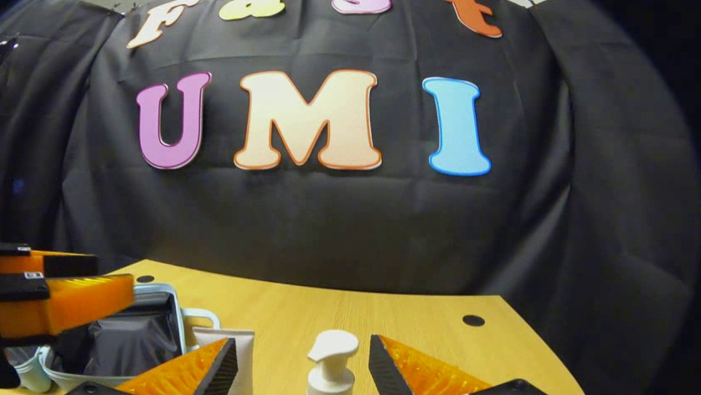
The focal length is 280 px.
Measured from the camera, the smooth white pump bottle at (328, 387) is 0.180 metres away.
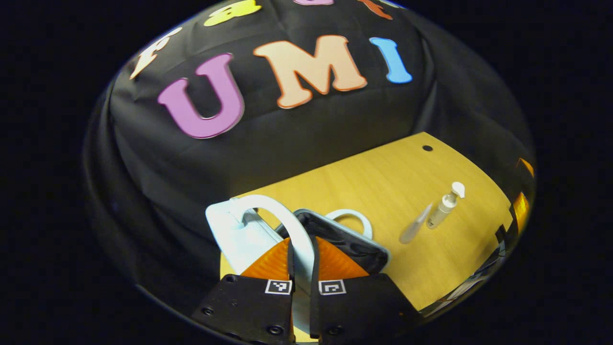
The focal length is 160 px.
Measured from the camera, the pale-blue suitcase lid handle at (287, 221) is 0.142 metres away.
